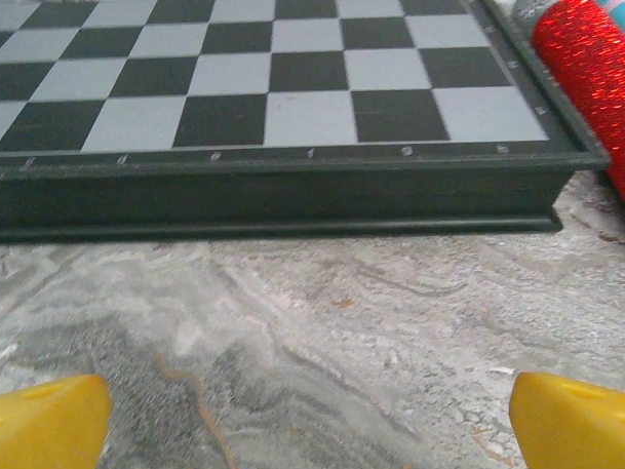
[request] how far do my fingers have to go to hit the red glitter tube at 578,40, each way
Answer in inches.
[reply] 6.2 inches to the right, 3.2 inches up, 7.6 inches forward
